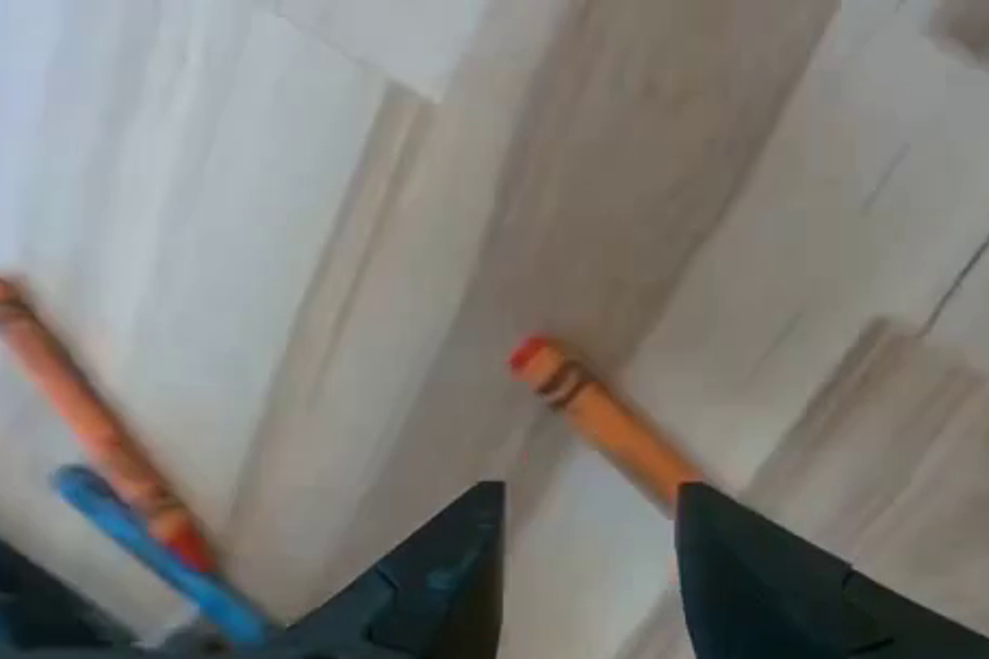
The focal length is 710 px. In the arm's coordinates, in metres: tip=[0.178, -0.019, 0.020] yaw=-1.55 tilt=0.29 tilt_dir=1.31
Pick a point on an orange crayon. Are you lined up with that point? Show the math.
Orange crayon: pixel (599, 419)
Going straight down, the gripper lands at: (634, 444)
Offset right in the picture ≈ -0.007 m
Offset up in the picture ≈ 0.005 m
Picture right, in the arm's axes = (cos(yaw), sin(yaw)) = (cos(-1.55), sin(-1.55)) = (0.021, -1.000)
Picture up, in the arm's axes = (-sin(yaw), cos(yaw)) = (1.000, 0.021)
Move = offset right × picture right + offset up × picture up = -0.007 × (0.021, -1.000) + 0.005 × (1.000, 0.021) = (0.005, 0.007) m
New position = tip + move = (0.178, -0.019) + (0.005, 0.007) = (0.183, -0.012) m
Distance to move = √(0.005² + 0.007²) = 0.009 m
Lined up (within 0.02 m)? 0.009 < 0.02, so yes
